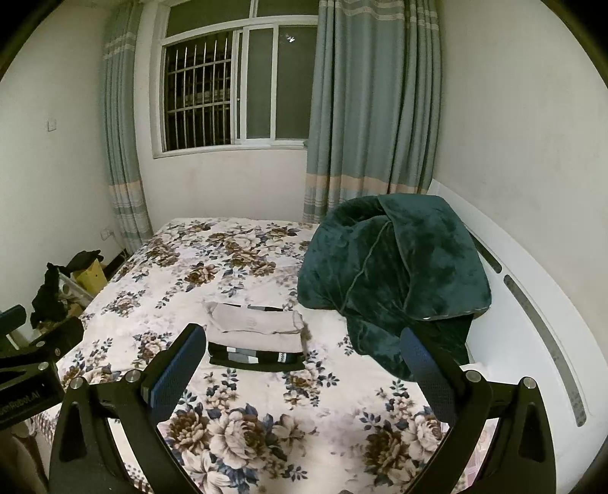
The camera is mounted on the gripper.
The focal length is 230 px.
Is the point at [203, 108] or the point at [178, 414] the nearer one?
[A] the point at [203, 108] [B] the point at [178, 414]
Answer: [B] the point at [178, 414]
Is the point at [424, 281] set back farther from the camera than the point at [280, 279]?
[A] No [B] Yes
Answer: [A] No
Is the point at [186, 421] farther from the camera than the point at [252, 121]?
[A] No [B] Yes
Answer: [A] No
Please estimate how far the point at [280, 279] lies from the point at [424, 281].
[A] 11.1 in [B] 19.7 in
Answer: [B] 19.7 in
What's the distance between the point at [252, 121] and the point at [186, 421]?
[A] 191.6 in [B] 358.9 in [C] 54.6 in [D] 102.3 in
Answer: [C] 54.6 in
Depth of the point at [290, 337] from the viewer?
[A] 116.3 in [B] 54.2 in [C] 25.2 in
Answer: [C] 25.2 in
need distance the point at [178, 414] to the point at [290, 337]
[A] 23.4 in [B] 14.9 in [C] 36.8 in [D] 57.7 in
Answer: [B] 14.9 in
